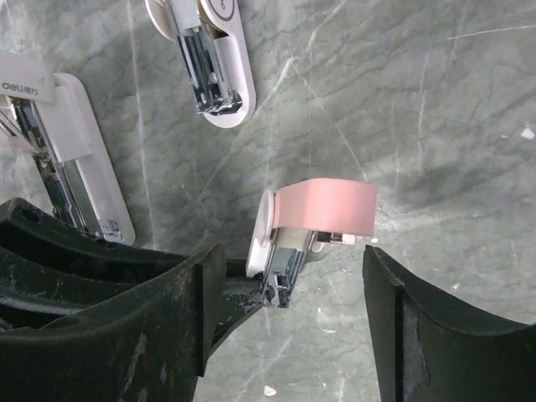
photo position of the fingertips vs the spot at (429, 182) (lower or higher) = lower
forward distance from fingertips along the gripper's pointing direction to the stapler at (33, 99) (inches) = 2.8
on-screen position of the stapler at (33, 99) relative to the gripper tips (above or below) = above
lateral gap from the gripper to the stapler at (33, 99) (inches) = left by 4.9
